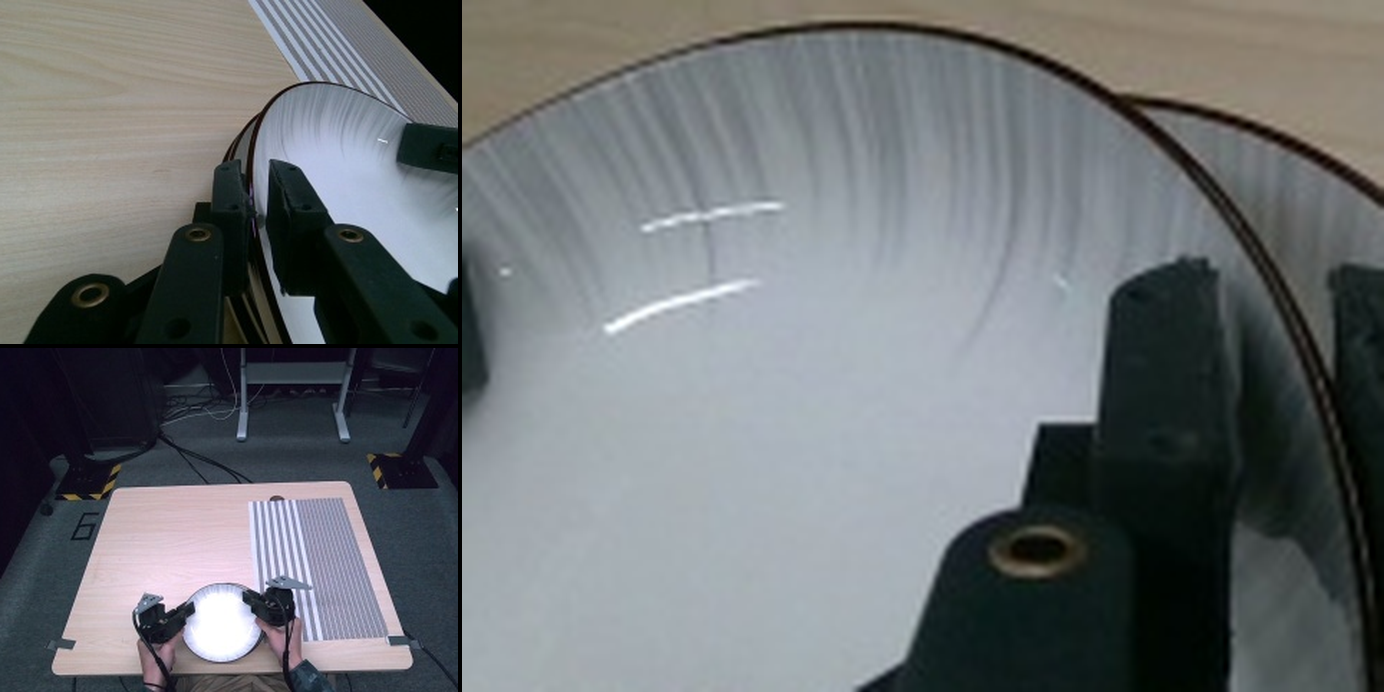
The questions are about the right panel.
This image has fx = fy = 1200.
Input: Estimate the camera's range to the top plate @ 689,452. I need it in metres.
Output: about 0.187 metres
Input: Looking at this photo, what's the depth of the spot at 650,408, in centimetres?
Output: about 19.0 centimetres
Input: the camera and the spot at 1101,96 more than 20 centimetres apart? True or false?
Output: false
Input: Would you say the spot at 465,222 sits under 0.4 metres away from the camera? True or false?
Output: true
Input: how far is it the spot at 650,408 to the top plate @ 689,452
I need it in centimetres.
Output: about 0.9 centimetres
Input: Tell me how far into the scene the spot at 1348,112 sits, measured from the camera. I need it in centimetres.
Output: about 18.7 centimetres
